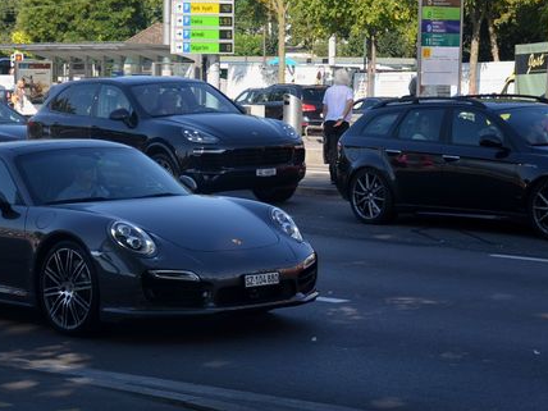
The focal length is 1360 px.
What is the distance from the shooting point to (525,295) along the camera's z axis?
1139cm

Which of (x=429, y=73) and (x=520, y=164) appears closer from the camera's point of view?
(x=520, y=164)

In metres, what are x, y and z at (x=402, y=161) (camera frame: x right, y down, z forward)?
(1.59, -0.54, 16.83)

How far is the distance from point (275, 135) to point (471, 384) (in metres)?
11.2

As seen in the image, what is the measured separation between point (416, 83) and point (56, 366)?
1685 centimetres

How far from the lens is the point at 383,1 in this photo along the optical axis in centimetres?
5963

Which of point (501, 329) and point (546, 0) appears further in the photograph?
point (546, 0)

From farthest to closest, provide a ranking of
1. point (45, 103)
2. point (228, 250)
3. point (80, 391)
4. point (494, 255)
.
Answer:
point (45, 103), point (494, 255), point (228, 250), point (80, 391)

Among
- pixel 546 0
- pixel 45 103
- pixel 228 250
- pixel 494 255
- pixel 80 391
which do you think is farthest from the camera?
pixel 546 0

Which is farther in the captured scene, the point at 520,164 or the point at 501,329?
the point at 520,164

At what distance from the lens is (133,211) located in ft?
31.7

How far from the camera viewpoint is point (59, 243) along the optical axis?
9594 millimetres

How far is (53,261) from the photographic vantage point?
9643 mm

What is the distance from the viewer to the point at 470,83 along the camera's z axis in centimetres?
5013

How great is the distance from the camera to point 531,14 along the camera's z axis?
55.5 m

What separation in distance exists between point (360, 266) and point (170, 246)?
14.3 ft

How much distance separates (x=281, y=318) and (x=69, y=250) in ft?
5.84

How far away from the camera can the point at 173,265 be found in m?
9.11

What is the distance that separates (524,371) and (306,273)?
1.98m

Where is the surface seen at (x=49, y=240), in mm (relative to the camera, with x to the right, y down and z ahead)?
(-1590, 245, 9632)

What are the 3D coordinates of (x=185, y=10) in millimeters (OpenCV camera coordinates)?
(-2121, -4639, 32379)

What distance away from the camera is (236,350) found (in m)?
9.12

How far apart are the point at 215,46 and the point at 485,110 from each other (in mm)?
17127
